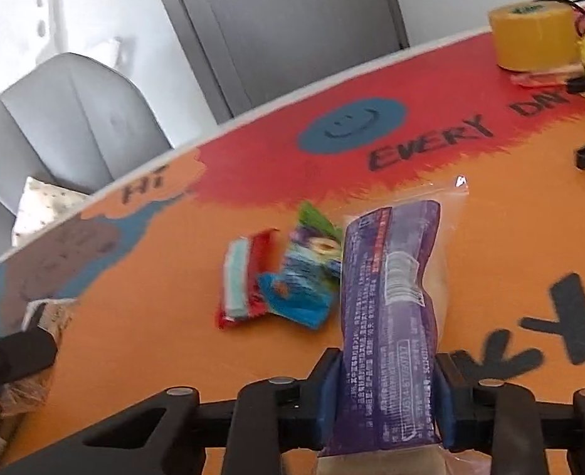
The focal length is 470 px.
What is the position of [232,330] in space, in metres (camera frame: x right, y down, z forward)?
(-0.034, 0.051, 0.257)

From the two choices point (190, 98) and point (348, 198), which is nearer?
point (348, 198)

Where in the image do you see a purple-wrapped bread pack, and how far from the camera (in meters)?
[387,311], 0.132 meters

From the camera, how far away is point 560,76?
332 mm

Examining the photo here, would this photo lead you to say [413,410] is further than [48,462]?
Yes

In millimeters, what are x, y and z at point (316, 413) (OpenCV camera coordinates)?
(4, 37, 94)

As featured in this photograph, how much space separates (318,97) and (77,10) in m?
1.61

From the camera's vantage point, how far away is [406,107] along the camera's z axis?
0.38 metres

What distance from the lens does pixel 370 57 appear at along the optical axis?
191.8 centimetres

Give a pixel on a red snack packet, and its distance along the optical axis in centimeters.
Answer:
(243, 284), 25.6 centimeters

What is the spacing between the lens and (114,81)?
2.818ft

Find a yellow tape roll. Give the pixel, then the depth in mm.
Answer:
[532, 33], 335 mm

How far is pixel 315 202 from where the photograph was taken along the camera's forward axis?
1.050 feet

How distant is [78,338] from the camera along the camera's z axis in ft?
1.03

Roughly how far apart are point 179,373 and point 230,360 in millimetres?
34

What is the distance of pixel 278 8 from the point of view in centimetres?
173.5

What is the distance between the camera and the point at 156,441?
0.244ft

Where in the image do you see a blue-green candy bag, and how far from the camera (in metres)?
(304,284), 0.230 metres

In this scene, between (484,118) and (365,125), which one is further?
(365,125)

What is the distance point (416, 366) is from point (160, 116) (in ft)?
6.38

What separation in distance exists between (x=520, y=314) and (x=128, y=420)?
171 mm
